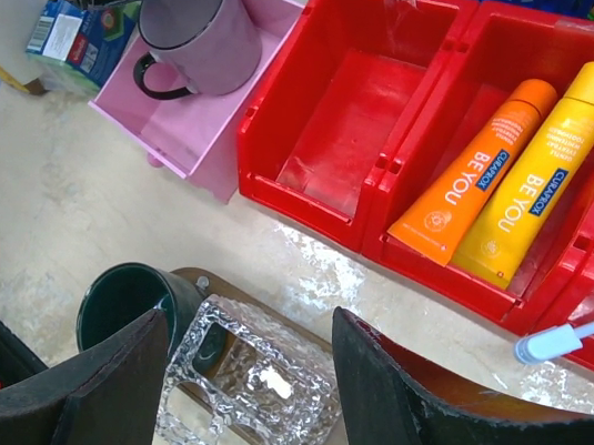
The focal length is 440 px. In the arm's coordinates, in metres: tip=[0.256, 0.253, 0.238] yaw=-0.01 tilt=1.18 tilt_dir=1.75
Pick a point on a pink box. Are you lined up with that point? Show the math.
Pink box: pixel (188, 133)
Spot straight below the gripper: (367, 353)
Offset right in the picture ≈ -0.165 m
Offset up in the picture ≈ 0.227 m
Picture right, in the arm's axes = (cos(yaw), sin(yaw)) = (cos(-0.01), sin(-0.01)) = (1.000, -0.010)
Picture up, in the arm's axes = (-sin(yaw), cos(yaw)) = (0.010, 1.000)
Move = offset right · picture right + offset up · picture up = -0.165 · (1.000, -0.010) + 0.227 · (0.010, 1.000) = (-0.163, 0.229) m
New position = tip + move = (0.256, 0.253) + (-0.163, 0.229) = (0.093, 0.482) m
Length of the move = √((-0.163)² + 0.229²) = 0.281 m
Lined up (within 0.02 m)? 0.281 ≥ 0.02, so no
